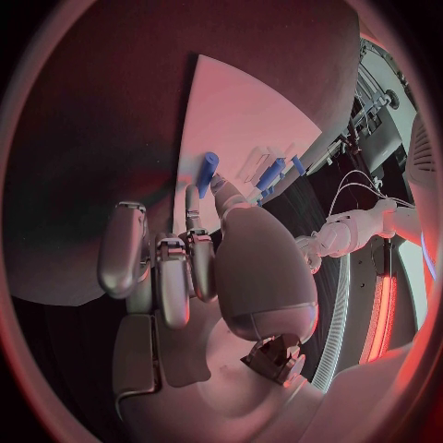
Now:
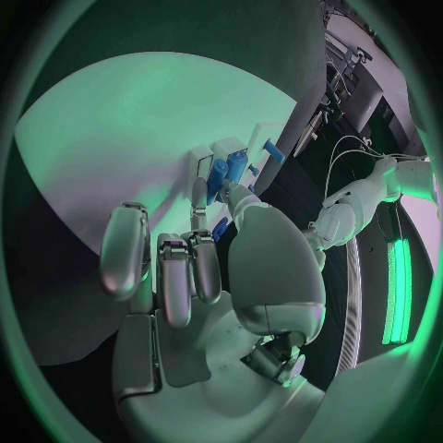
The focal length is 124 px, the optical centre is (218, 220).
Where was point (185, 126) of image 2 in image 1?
[262, 133]
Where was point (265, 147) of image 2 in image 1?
[292, 159]
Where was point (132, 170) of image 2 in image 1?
[231, 144]
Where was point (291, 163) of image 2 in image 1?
[302, 181]
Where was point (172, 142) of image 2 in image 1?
[253, 139]
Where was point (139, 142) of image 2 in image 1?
[243, 131]
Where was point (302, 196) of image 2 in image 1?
[307, 214]
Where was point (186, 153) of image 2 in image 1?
[255, 148]
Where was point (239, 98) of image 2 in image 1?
[290, 125]
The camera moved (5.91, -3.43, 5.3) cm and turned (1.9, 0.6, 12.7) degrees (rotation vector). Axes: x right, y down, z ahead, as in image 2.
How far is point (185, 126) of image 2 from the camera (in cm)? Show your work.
In image 1: (262, 133)
Lens distortion: too large to triangulate
Depth by eye ≈ 8.3 cm
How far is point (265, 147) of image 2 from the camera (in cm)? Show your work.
In image 1: (292, 159)
Lens distortion: too large to triangulate
Depth by eye ≈ 20.7 cm
